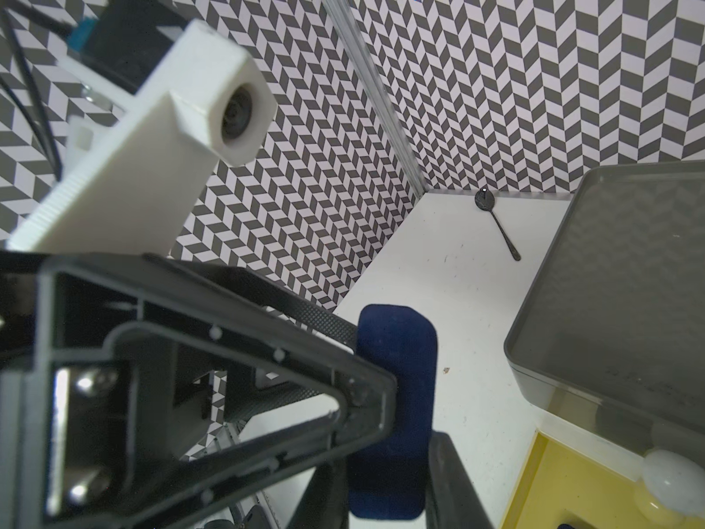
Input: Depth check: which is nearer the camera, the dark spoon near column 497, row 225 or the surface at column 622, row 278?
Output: the surface at column 622, row 278
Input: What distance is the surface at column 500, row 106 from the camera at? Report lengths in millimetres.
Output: 507 mm
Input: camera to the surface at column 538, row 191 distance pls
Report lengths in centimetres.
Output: 56.3 cm
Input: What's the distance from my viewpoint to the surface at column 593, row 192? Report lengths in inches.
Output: 9.7 in
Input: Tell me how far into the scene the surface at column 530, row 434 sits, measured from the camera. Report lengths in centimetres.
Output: 33.4 cm
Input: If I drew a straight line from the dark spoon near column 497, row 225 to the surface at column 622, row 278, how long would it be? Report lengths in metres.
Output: 0.375 m
